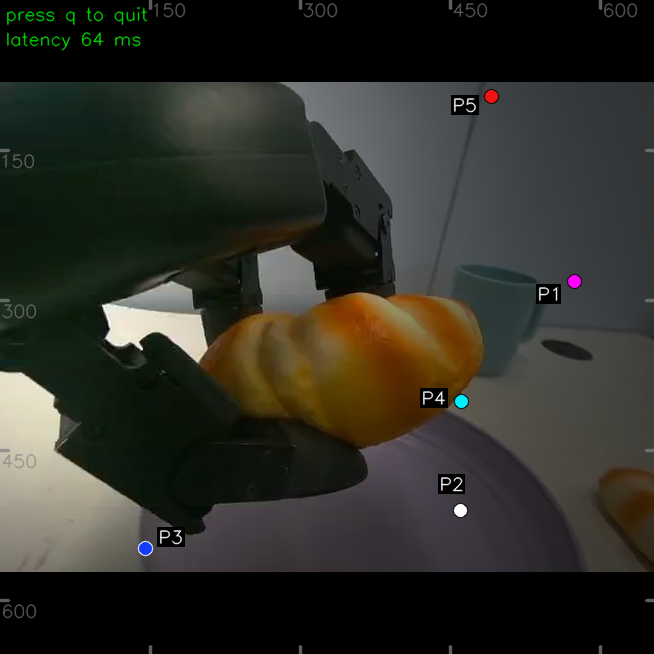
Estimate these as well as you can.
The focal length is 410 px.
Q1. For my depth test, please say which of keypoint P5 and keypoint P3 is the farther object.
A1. Keypoint P5

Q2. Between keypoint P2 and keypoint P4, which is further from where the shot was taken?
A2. Keypoint P4

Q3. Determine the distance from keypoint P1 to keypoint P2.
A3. 436 mm

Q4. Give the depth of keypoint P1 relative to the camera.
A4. 535 mm

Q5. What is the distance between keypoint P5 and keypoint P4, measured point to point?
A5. 314 mm

